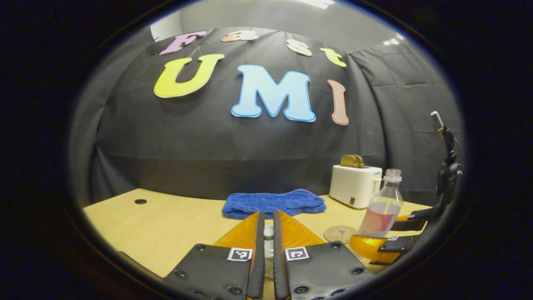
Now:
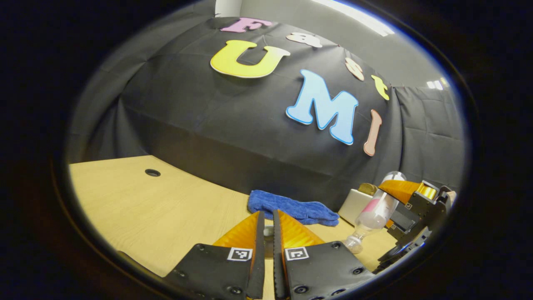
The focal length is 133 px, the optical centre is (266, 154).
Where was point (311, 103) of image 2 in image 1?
[256, 95]
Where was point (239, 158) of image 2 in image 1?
[205, 169]
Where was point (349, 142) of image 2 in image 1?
[312, 119]
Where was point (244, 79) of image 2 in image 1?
[185, 96]
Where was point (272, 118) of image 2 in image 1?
[222, 122]
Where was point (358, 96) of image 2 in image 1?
[308, 71]
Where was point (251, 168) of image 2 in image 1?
[220, 175]
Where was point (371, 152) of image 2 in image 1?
[344, 121]
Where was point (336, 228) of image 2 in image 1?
[325, 214]
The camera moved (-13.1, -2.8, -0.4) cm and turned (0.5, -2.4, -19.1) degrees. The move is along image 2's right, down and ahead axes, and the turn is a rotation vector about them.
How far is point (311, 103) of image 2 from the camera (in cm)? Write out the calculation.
Same point in image 1: (256, 95)
Lens distortion: too large to triangulate
Estimated depth: about 54.7 cm
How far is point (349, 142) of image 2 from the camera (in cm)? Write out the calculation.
Same point in image 1: (312, 119)
Lens distortion: too large to triangulate
Estimated depth: about 58.3 cm
